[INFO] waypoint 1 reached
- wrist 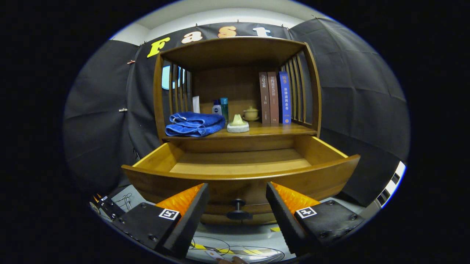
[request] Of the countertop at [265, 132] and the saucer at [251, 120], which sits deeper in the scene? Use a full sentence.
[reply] Of the two, the countertop at [265, 132] and the saucer at [251, 120], the farther is the saucer.
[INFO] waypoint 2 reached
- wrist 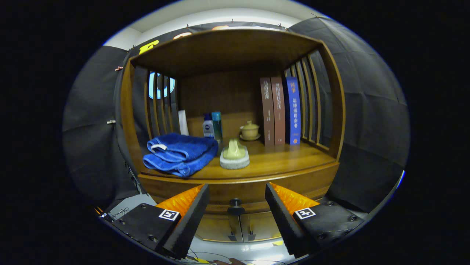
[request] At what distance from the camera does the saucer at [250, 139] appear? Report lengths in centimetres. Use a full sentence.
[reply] Relative to the camera, the saucer at [250, 139] sits at a depth of 47.6 centimetres.
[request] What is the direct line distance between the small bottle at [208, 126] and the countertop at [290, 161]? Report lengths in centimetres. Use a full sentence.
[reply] Measured in 3D, the distance from the small bottle at [208, 126] to the countertop at [290, 161] is 36.9 centimetres.
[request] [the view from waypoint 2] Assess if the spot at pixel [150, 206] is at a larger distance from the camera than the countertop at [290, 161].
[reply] no
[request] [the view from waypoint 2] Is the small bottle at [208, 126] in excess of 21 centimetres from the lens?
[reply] yes
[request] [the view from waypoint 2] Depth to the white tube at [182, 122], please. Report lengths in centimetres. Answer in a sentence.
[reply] The distance between the camera and the white tube at [182, 122] comes out to 47.5 centimetres.
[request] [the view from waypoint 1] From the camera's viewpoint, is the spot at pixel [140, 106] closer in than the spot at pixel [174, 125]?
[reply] no
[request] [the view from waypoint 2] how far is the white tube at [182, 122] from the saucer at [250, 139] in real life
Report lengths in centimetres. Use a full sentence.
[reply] The segment joining the saucer at [250, 139] and the white tube at [182, 122] has a length of 29.6 centimetres.
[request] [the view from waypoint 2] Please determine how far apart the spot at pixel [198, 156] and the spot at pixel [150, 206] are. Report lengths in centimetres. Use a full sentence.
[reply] A straight line from the spot at pixel [198, 156] to the spot at pixel [150, 206] would be 22.5 centimetres long.
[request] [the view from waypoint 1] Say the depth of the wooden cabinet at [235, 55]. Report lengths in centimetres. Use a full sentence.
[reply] From where the picture was taken, the wooden cabinet at [235, 55] is about 41.5 centimetres away.
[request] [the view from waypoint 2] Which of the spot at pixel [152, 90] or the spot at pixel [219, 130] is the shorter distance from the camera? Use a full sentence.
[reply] Comparing how far the spot at pixel [152, 90] and the spot at pixel [219, 130] are from the camera, the nearer is the spot at pixel [152, 90].
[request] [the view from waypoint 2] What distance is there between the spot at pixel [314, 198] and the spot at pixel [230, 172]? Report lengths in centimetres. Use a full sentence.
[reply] The straight-line distance between the spot at pixel [314, 198] and the spot at pixel [230, 172] is 25.2 centimetres.
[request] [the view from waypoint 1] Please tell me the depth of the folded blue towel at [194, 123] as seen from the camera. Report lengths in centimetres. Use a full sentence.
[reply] In camera coordinates, the folded blue towel at [194, 123] has a depth of 38.3 centimetres.
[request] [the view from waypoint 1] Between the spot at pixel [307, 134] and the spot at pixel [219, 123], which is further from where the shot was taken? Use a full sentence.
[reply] Measured from the camera, the farther of the spot at pixel [219, 123] and the spot at pixel [307, 134] is the spot at pixel [219, 123].
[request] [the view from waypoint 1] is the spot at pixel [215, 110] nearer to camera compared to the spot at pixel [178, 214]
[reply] no
